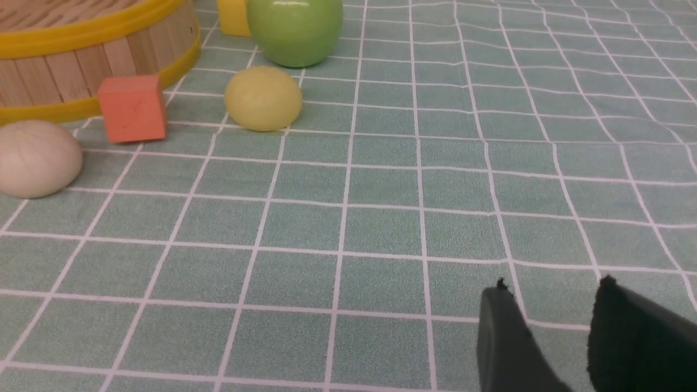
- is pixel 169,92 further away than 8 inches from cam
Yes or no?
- yes
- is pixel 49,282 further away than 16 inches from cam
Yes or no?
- no
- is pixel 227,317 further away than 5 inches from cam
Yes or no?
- yes
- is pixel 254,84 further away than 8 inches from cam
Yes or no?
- yes
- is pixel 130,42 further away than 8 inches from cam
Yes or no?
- yes
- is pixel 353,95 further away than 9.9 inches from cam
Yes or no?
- yes
